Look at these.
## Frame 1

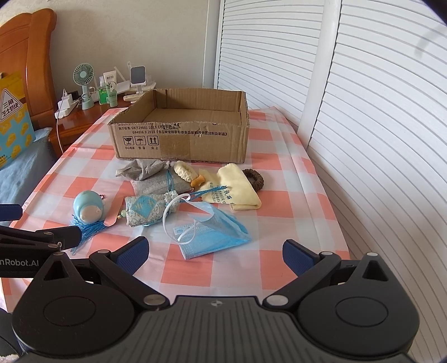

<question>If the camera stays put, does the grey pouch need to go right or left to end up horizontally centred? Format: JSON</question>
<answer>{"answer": "right"}</answer>
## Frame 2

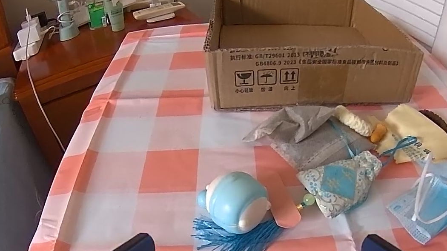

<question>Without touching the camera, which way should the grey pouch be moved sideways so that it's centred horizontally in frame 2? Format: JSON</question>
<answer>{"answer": "left"}</answer>
